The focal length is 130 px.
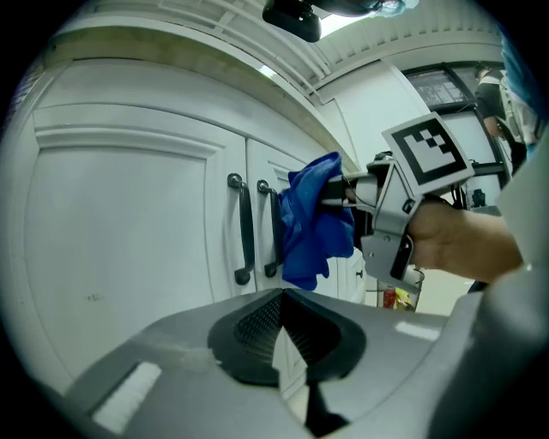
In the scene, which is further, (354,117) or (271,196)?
(354,117)

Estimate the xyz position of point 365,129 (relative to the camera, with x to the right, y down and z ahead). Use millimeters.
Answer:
(1079, -1157, 1202)

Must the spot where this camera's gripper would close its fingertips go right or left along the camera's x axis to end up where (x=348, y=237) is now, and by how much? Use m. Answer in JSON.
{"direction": "right", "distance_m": 0.079}

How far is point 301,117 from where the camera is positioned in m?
0.223

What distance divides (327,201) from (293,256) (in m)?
0.077

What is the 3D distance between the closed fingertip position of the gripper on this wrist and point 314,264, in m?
0.058

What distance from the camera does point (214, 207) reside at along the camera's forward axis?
12.2 cm

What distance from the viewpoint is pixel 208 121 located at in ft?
0.387

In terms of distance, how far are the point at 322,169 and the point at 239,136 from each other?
116 mm

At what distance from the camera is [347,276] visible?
0.352 meters

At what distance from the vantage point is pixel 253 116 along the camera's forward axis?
0.535 ft

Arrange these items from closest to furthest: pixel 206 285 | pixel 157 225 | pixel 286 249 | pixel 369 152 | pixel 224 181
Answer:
pixel 157 225, pixel 206 285, pixel 224 181, pixel 286 249, pixel 369 152

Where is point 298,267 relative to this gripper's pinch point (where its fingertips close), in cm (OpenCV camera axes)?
(1.7, 0.1, 4.4)

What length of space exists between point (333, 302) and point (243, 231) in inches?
3.68

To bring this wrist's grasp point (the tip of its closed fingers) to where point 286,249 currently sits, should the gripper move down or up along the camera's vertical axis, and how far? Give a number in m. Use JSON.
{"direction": "up", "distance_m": 0.022}

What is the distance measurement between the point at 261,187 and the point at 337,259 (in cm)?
27.2

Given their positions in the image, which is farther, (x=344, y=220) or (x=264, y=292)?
(x=344, y=220)

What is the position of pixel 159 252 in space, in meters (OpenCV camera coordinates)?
(-0.101, 0.025, 0.087)

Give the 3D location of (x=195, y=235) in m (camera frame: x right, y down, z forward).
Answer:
(-0.078, 0.011, 0.110)

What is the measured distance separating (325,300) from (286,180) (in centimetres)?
17.7

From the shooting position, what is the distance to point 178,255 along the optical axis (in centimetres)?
9.8

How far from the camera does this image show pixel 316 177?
140 millimetres

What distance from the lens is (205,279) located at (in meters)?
0.110

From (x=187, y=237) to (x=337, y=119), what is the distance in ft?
6.991

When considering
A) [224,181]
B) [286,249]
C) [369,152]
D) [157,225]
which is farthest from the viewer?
[369,152]

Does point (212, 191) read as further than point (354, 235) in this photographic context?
No

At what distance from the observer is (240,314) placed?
64 mm
